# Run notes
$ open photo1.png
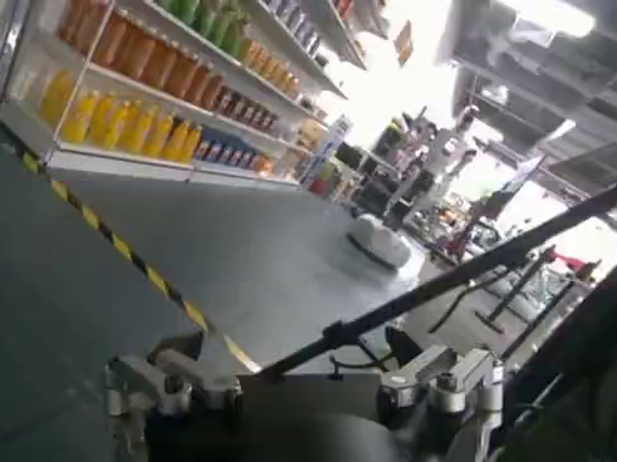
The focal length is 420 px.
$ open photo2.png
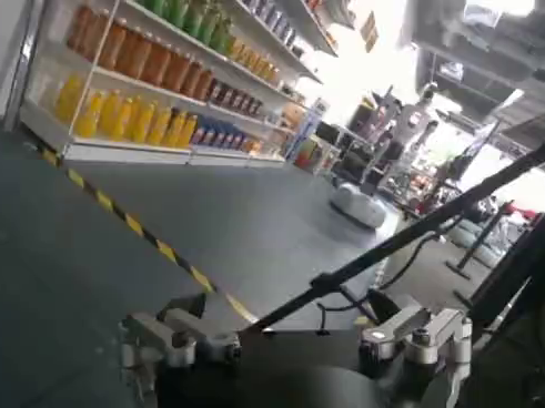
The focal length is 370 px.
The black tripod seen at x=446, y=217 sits 0.54 m from the camera.
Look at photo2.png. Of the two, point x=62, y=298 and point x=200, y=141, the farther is point x=200, y=141.
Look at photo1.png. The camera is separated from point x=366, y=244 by 4.01 m.
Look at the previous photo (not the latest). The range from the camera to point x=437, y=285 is 0.55 m.
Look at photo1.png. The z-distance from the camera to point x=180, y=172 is 2.61 m.
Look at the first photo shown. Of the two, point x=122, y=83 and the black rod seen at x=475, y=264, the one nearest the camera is the black rod seen at x=475, y=264.
